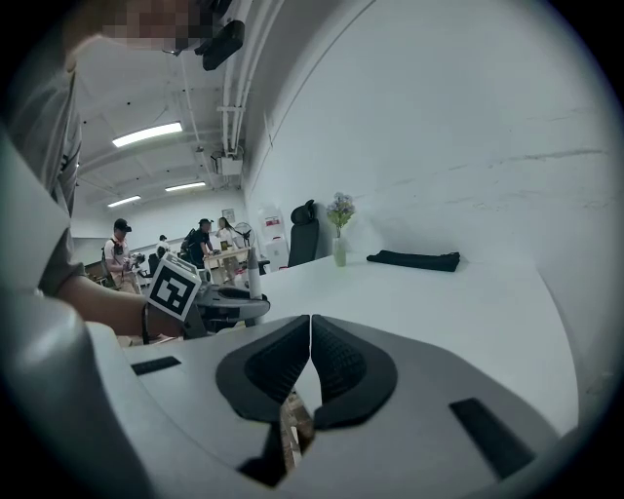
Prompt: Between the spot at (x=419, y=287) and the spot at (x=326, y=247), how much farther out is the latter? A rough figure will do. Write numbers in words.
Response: eighty centimetres

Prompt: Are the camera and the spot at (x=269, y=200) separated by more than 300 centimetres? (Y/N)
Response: N

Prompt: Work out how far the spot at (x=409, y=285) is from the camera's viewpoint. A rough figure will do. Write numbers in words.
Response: thirty-six centimetres

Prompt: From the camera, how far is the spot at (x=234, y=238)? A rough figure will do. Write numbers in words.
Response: three hundred forty-nine centimetres

